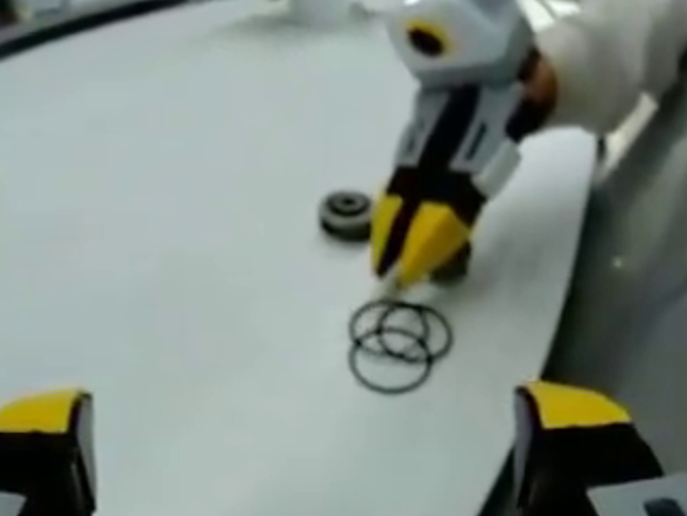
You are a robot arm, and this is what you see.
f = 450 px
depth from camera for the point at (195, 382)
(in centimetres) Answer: approx. 22.3 cm
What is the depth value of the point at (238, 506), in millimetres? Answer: approx. 174 mm
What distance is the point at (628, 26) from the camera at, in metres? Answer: approx. 0.251 m
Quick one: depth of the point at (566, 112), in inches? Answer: approx. 10.8 in
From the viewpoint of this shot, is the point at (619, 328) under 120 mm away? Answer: no
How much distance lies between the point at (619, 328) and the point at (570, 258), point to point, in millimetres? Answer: approx. 83 mm
